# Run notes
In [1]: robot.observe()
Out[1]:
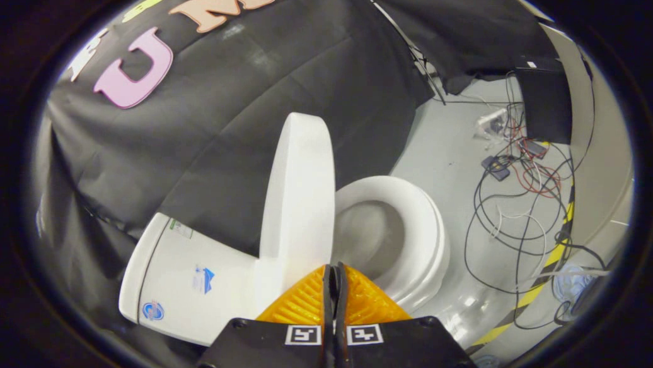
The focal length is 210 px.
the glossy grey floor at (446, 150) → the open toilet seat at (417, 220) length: 0.720 m
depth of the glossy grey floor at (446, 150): 0.817 m
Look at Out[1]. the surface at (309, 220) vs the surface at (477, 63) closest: The surface at (309, 220)
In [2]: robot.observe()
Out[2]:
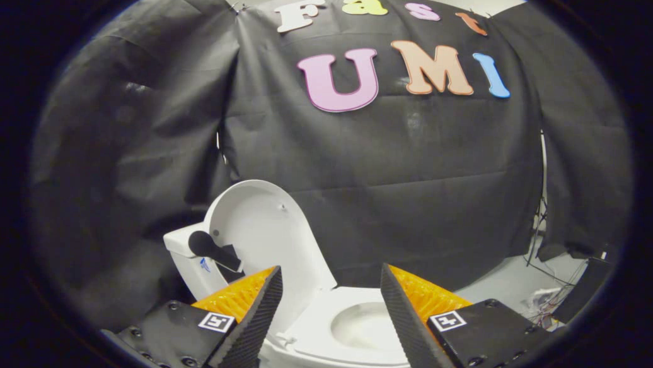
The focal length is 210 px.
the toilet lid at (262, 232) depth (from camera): 0.445 m
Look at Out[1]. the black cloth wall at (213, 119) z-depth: 0.546 m
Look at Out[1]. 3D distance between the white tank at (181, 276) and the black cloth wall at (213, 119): 0.507 m
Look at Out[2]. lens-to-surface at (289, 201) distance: 0.519 m
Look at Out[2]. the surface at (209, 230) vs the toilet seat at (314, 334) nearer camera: The surface at (209, 230)
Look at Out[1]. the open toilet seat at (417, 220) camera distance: 0.276 m
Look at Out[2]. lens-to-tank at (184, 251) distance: 0.274 m
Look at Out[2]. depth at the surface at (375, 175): 0.717 m
